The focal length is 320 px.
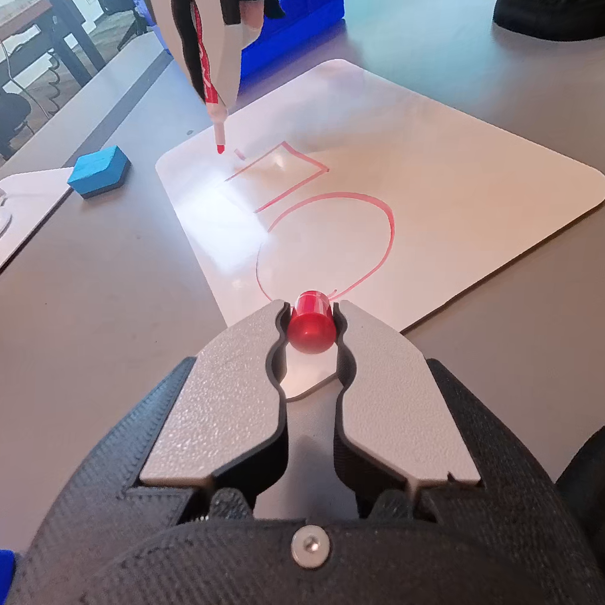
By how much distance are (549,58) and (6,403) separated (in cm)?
47.6

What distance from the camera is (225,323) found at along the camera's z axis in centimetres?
20.6

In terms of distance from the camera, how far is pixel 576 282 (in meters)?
0.155

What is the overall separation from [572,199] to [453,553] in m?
0.210

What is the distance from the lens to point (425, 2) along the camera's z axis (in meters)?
0.391

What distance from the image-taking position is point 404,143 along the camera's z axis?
25.5 cm

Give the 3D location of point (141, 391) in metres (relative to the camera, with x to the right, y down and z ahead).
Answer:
(-0.097, 0.056, 0.193)

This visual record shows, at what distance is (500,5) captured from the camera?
308mm

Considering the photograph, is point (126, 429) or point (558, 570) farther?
point (126, 429)

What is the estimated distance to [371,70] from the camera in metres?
0.336

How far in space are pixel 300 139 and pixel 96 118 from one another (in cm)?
37.8

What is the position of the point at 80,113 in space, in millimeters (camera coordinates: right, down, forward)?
(-340, -285, 533)

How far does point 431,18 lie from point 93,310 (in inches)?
17.44

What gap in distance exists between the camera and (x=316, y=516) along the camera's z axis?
129 millimetres

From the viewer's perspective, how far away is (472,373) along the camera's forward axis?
144 millimetres

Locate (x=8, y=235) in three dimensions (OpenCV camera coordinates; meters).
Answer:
(-0.308, -0.066, 0.356)

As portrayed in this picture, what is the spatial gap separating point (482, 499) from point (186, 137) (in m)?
0.419

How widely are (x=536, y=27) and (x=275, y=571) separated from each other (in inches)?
16.10

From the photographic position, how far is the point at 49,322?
25.8 centimetres
